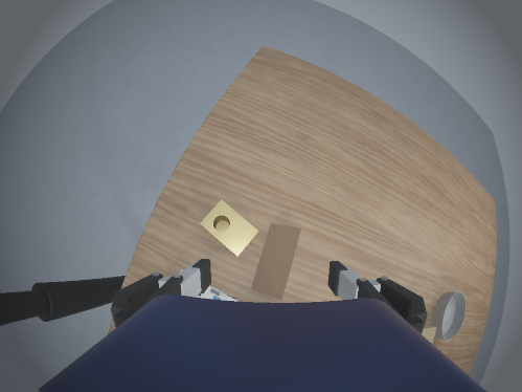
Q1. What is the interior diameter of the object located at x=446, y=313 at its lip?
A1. 0.137 metres

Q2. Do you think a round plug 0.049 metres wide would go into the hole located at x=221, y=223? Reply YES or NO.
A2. NO

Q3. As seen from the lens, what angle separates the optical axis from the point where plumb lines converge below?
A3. 18°

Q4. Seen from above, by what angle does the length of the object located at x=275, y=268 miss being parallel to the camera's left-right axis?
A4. 73°

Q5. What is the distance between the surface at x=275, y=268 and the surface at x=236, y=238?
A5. 0.090 metres

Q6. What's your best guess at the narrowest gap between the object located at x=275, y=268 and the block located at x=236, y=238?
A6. 0.020 metres

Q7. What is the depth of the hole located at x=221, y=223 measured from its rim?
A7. 0.047 metres

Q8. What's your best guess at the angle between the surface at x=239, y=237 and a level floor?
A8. 0°

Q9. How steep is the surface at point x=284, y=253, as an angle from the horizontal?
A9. 33°

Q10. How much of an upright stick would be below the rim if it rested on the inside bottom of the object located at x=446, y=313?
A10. 0.039 metres

